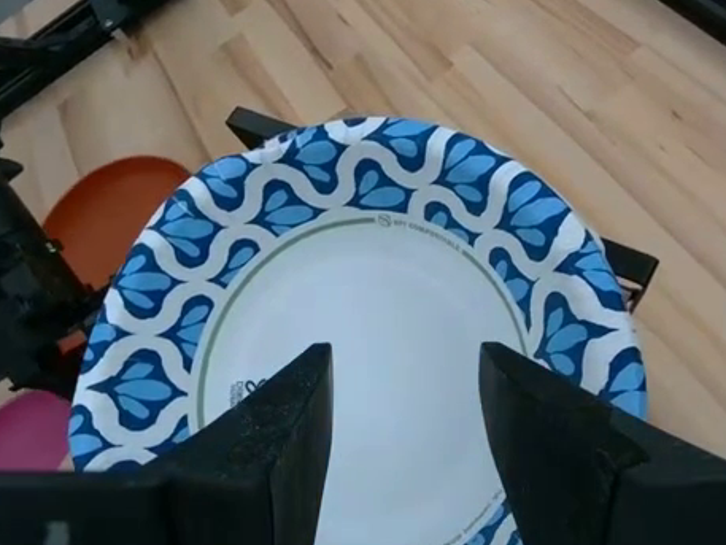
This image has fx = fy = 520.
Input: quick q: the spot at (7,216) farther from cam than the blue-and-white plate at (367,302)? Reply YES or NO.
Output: YES
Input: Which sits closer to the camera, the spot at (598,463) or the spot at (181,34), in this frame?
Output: the spot at (598,463)
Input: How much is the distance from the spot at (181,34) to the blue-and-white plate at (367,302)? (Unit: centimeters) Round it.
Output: 51cm
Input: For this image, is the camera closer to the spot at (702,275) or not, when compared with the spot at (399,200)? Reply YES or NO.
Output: NO
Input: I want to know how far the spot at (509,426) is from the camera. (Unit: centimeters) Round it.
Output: 9cm
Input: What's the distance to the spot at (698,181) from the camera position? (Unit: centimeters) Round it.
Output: 35cm
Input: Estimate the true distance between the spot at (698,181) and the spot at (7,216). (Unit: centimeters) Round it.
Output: 45cm
